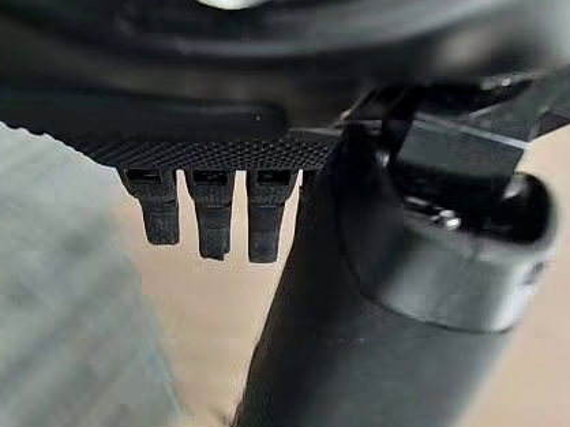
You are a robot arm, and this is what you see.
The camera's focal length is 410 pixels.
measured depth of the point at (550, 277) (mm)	315
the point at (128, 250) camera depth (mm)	648
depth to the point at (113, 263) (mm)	687
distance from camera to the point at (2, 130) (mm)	580
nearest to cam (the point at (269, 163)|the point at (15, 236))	point at (269, 163)
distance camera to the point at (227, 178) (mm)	131
